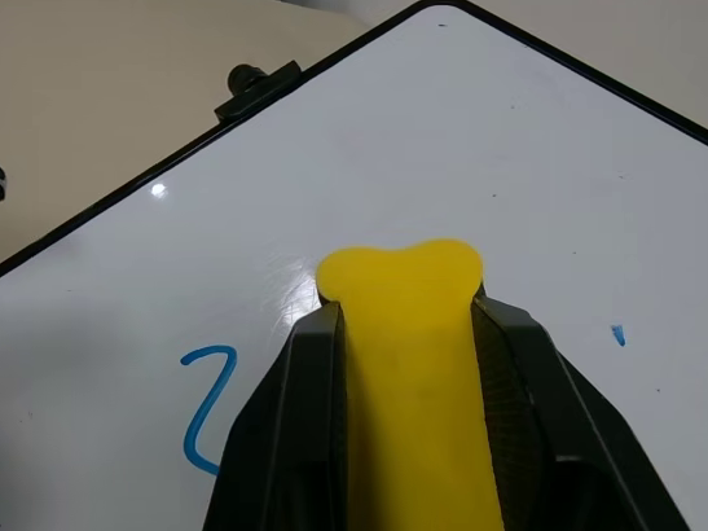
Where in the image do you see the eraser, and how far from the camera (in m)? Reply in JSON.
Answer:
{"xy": [403, 268], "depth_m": 0.105}

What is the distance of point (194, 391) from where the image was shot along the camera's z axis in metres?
0.12

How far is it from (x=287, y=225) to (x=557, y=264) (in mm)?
73

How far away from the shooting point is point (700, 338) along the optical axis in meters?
0.11

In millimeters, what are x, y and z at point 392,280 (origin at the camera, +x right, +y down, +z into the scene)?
(8, 3, 103)

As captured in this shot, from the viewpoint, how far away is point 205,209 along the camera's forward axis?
0.496 ft

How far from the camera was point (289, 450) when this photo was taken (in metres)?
0.06

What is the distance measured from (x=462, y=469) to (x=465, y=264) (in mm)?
41

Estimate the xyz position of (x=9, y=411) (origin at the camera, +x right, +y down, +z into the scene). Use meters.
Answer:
(-0.086, 0.036, 0.126)

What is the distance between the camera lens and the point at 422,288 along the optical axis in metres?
0.10

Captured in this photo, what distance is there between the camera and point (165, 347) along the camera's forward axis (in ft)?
0.43

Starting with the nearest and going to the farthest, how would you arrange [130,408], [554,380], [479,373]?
[554,380] → [479,373] → [130,408]

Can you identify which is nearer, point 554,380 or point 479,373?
point 554,380

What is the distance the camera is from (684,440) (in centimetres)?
10.4

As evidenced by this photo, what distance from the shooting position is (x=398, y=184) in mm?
147

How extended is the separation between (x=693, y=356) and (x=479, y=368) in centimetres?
5.7

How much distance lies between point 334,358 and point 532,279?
0.07 meters

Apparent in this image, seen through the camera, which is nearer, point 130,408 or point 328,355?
point 328,355
